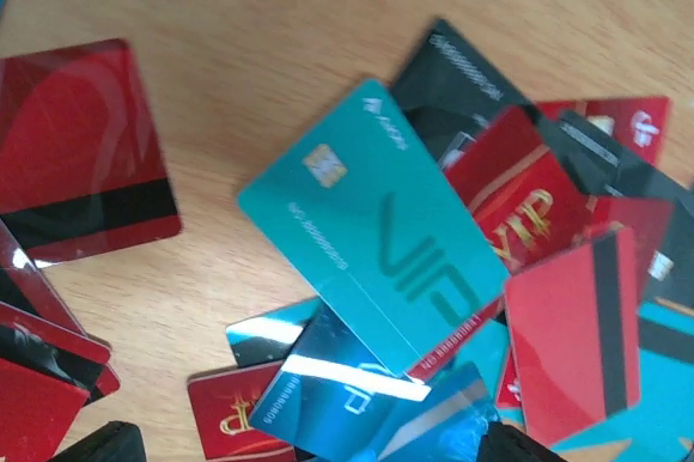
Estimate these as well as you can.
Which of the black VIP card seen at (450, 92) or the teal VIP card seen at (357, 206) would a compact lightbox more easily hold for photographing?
the black VIP card
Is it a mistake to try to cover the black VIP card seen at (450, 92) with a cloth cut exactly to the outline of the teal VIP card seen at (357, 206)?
no
